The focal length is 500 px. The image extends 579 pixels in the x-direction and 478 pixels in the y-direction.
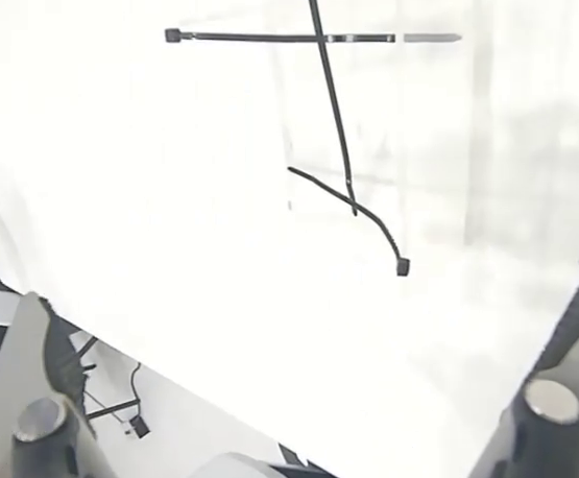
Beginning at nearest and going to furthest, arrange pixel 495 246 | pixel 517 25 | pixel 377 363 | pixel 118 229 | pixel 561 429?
1. pixel 561 429
2. pixel 517 25
3. pixel 495 246
4. pixel 377 363
5. pixel 118 229

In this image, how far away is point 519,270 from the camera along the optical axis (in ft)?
0.537

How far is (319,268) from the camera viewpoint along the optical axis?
234 mm

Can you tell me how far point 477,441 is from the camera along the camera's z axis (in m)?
0.201

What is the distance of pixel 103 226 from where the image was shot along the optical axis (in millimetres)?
397

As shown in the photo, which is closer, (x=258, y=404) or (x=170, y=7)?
(x=170, y=7)

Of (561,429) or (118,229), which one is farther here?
(118,229)

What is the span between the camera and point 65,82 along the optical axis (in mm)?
348

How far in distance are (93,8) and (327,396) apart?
10.42 inches

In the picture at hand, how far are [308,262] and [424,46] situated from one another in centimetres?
11.4

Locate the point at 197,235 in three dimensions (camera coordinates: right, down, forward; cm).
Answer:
(-5.6, -0.1, 30.2)

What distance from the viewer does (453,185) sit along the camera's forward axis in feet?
0.560

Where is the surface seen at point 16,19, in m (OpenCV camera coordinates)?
(-0.200, -0.161, 0.363)

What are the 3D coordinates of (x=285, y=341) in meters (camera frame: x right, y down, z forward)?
(0.000, 0.061, 0.276)

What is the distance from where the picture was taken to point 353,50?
0.181 m

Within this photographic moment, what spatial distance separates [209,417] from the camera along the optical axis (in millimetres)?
2292

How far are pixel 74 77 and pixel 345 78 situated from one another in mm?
230

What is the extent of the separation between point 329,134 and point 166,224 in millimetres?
160

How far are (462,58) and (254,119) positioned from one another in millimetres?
104

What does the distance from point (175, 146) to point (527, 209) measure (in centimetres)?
19.8

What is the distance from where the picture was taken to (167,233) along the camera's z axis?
0.327m

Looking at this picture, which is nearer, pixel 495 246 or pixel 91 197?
pixel 495 246

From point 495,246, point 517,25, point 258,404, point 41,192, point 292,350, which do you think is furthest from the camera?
point 41,192
